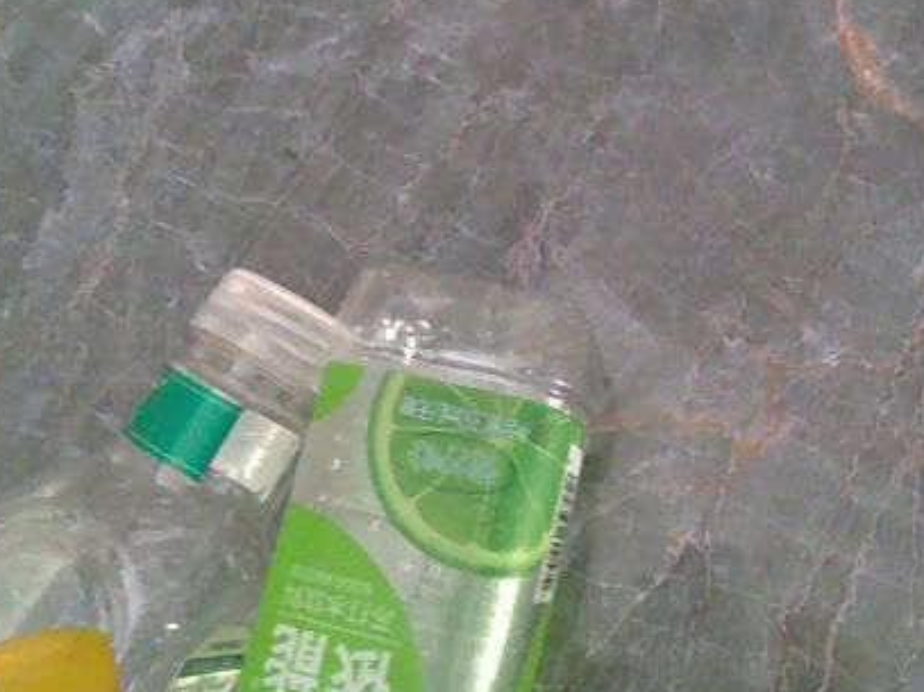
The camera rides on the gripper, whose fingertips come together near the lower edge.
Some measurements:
Q1. To grab the green-labelled bottle at (425,577), do I steer left or right?
A1. left

Q2. Forward distance along the approach axis, fingertips to the green-labelled bottle at (425,577)?
A2. 6.5cm

